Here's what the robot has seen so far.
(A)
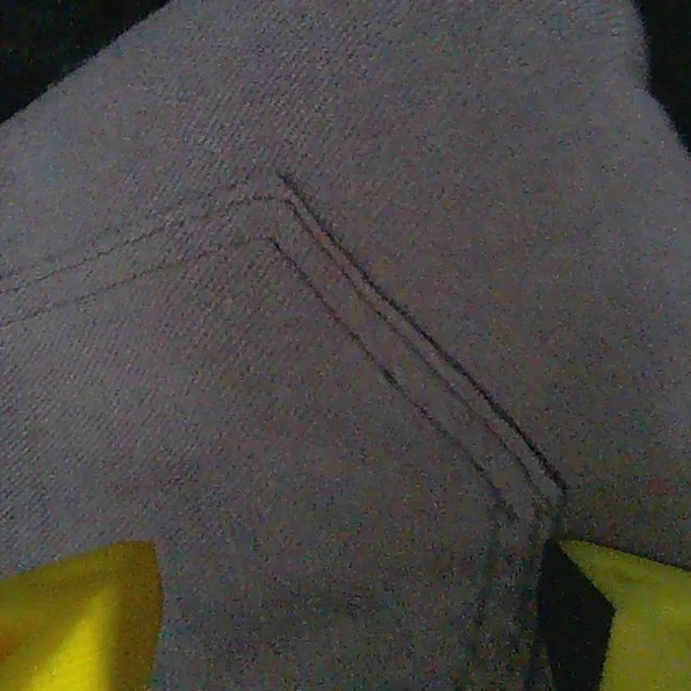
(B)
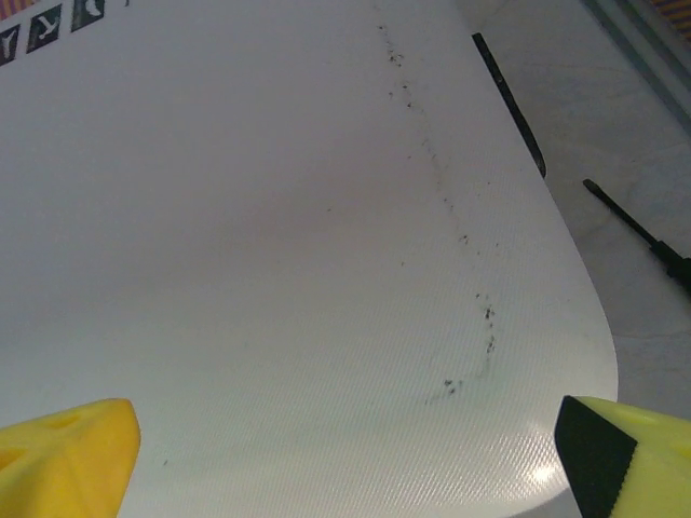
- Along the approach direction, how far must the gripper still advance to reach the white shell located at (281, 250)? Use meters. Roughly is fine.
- Around 0.06 m.
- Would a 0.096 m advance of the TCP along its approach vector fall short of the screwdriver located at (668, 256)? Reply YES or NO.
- YES.
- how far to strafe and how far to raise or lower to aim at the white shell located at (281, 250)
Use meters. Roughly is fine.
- 0.02 m to the left; 0.01 m up.
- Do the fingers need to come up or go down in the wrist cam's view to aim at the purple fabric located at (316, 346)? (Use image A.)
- Up.
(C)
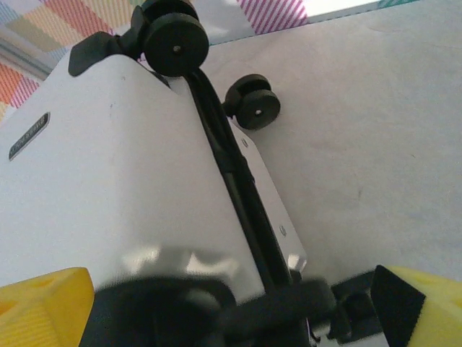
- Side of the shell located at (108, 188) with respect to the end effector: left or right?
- Left.
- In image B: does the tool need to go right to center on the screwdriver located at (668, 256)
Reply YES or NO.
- YES.
